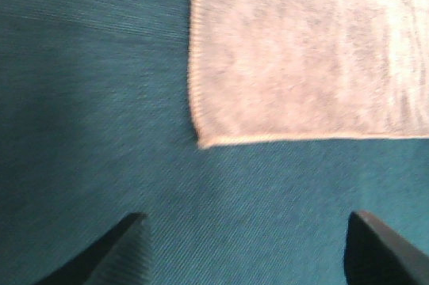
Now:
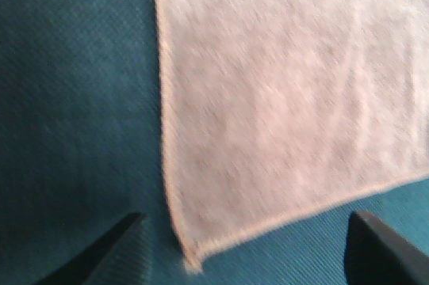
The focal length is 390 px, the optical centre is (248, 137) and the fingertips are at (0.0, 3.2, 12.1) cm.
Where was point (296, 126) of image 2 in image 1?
[288, 72]
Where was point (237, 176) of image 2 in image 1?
[242, 97]
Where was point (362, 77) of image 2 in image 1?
[344, 47]
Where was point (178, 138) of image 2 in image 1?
[201, 61]
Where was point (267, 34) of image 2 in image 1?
[268, 3]
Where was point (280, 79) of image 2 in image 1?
[276, 36]
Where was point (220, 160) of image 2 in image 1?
[230, 83]
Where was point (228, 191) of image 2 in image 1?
[235, 106]
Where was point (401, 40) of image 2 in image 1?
[379, 26]
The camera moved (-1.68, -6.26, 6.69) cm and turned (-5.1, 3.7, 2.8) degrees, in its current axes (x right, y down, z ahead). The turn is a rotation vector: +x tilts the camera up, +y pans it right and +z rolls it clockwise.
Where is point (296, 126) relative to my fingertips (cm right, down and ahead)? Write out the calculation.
Same point in image 1: (288, 72)
Lens distortion: small
With the camera's turn undone = (288, 72) rotated by (5.1, -3.7, -2.8) degrees = (259, 35)
Disparity in y = 35 − 126 = -91 px
Pixels from centre = 35 − 137 = -102 px
Depth = (focal length × move down − pixels from centre × move ahead) ÷ disparity = (390 × (-6.26) − (-102) × 6.69) ÷ (-91) = (-2441.4 − (-682.38)) ÷ (-91) = -1759.02 ÷ (-91) = 19.3 cm
Right of the camera = (x − centre x) × depth ÷ focal length = (296 − 248) × 19.3 ÷ 390 = 2.4 cm
Down from the camera = (y − centre y) × depth ÷ focal length = (126 − 137) × 19.3 ÷ 390 = -0.5 cm
Offset = (right, down, depth) − fingertips = (2.4, -0.5, 19.3) − (0.0, 3.2, 12.1) = (2.4, -3.7, 7.2) cm
Would the fingertips close on that exact spot? no
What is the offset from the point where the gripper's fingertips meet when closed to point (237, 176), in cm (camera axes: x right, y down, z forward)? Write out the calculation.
Same point in image 1: (242, 97)
Lens distortion: small
With the camera's turn undone = (242, 97) rotated by (5.1, -3.7, -2.8) degrees = (214, 62)
Disparity in y = 62 − 176 = -114 px
Pixels from centre = 62 − 137 = -75 px
Depth = (focal length × move down − pixels from centre × move ahead) ÷ disparity = (390 × (-6.26) − (-75) × 6.69) ÷ (-114) = (-2441.4 − (-501.75)) ÷ (-114) = -1939.65 ÷ (-114) = 17.0 cm
Right of the camera = (x − centre x) × depth ÷ focal length = (237 − 248) × 17.0 ÷ 390 = -0.5 cm
Down from the camera = (y − centre y) × depth ÷ focal length = (176 − 137) × 17.0 ÷ 390 = 1.7 cm
Offset = (right, down, depth) − fingertips = (-0.5, 1.7, 17.0) − (0.0, 3.2, 12.1) = (-0.5, -1.5, 4.9) cm
Would the fingertips close on that exact spot? no
